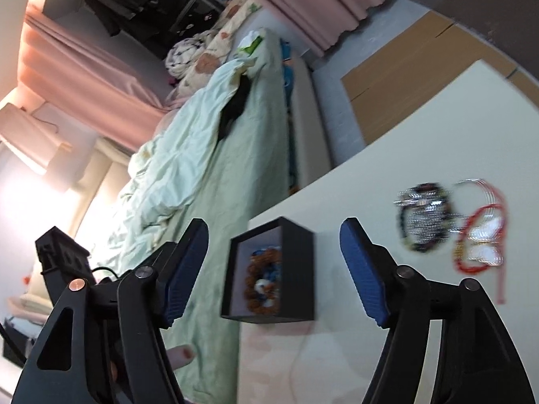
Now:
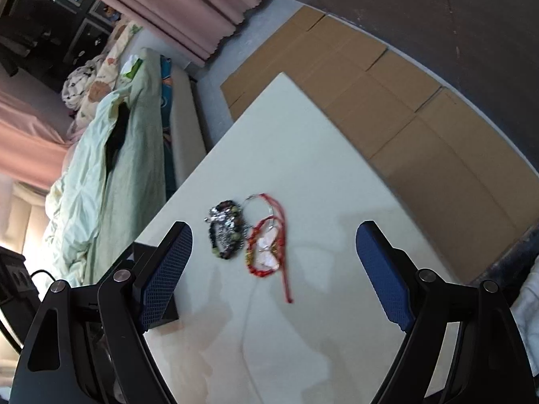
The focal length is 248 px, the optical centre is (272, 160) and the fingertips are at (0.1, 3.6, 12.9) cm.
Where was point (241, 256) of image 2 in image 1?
[445, 249]
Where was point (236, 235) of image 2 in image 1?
[443, 223]
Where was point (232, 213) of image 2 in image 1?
[438, 198]
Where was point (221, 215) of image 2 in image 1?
[422, 199]
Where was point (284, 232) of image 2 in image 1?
[505, 224]
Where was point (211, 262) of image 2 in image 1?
[397, 254]
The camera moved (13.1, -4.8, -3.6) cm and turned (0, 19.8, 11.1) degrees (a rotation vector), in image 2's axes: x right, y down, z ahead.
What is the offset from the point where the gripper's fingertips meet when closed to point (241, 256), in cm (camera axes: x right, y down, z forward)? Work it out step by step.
Same point in image 1: (445, 249)
Lens distortion: too large to triangulate
Depth by eye: about 24.8 cm
Right of the camera: about -3.3 cm
Down from the camera: about 10.2 cm
Offset = (right, down, depth) - fingertips = (-3.3, 10.2, 24.8) - (0.1, 3.6, 12.9) = (-3.4, 6.6, 11.9) cm
If I closed now, would that point be between the fingertips? no
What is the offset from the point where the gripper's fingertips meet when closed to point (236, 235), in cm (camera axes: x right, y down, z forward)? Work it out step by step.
Same point in image 1: (443, 223)
Lens distortion: too large to triangulate
Depth by eye: about 25.5 cm
Right of the camera: about -3.9 cm
Down from the camera: about 8.0 cm
Offset = (right, down, depth) - fingertips = (-3.9, 8.0, 25.5) - (0.1, 3.6, 12.9) = (-4.0, 4.4, 12.6) cm
If I closed now, would that point be between the fingertips? no
